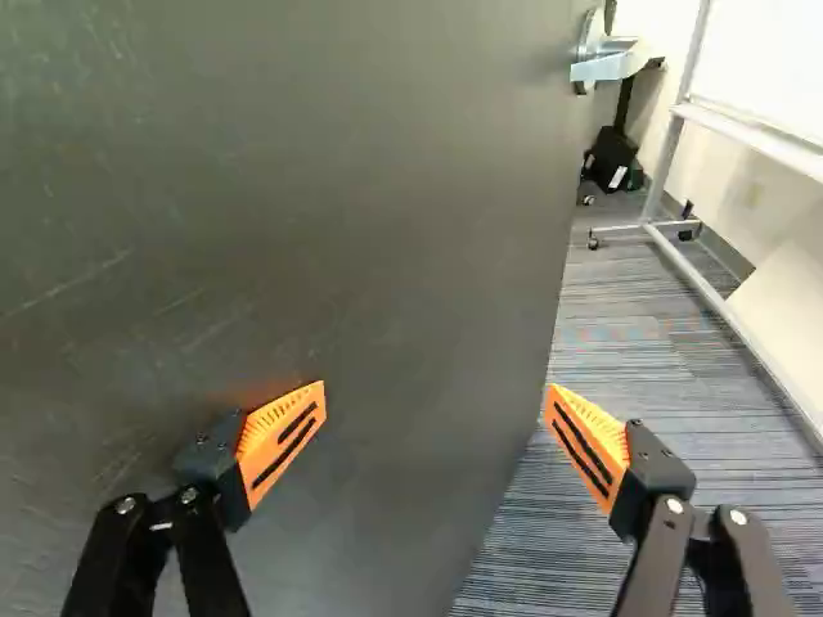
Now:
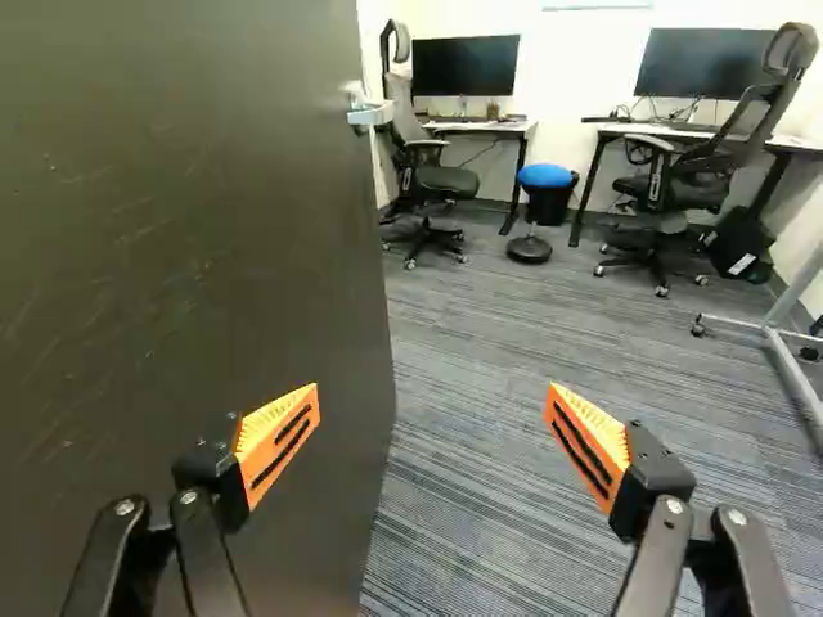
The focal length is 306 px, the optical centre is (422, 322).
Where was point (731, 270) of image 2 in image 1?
[610, 185]
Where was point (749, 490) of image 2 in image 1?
[658, 358]
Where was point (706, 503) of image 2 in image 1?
[628, 380]
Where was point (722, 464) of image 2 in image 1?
[634, 346]
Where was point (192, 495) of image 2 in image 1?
on the gripper
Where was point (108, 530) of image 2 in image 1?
on the gripper
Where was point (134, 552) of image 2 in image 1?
on the gripper
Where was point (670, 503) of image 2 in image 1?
on the gripper
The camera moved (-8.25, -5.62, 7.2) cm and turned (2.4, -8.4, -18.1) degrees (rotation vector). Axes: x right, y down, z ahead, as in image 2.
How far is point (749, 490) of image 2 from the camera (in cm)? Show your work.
In image 1: (658, 358)
Lens distortion: too large to triangulate
Estimated depth: about 94.5 cm
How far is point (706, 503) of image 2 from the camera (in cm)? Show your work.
In image 1: (628, 380)
Lens distortion: too large to triangulate
Estimated depth: about 92.6 cm
